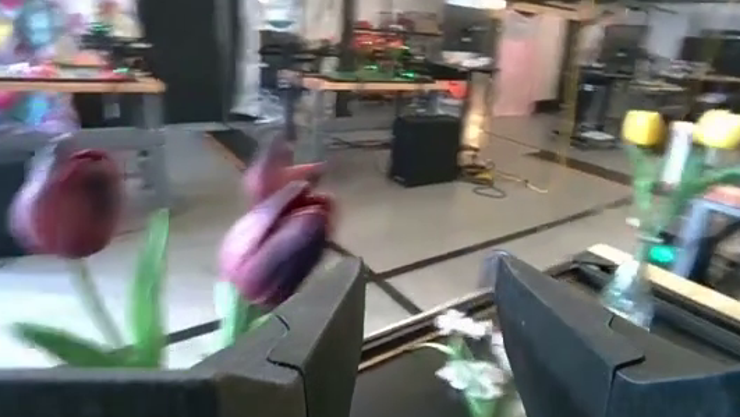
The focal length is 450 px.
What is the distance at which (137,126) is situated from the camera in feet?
9.49

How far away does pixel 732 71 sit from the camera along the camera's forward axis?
4355 mm

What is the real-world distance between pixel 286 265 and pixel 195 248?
256.0 centimetres

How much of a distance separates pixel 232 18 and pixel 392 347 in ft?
14.99

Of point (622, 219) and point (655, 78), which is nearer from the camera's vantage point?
point (622, 219)

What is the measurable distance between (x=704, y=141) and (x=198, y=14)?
4.57m

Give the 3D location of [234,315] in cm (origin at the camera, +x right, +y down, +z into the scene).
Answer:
(-7.9, 6.3, 27.2)

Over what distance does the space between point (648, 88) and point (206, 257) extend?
5.01 metres

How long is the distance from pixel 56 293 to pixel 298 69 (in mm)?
2423

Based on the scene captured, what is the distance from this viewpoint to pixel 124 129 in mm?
2849

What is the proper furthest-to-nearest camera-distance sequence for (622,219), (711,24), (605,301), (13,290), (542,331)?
(711,24)
(622,219)
(13,290)
(605,301)
(542,331)

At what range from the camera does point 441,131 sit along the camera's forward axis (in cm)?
391.9

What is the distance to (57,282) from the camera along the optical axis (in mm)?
2227

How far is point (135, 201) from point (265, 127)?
215.2 centimetres

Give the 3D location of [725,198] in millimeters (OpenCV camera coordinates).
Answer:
(1205, -33, 1453)

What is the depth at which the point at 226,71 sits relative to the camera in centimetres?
458.2

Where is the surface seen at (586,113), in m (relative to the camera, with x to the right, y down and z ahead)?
(2.679, -1.176, 5.428)

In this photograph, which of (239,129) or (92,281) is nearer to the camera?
(92,281)

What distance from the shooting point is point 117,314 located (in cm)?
204.0

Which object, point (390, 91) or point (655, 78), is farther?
point (655, 78)

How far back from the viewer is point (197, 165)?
3.99m

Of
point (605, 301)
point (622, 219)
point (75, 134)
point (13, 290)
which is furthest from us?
point (622, 219)

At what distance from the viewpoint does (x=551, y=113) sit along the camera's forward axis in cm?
554.5
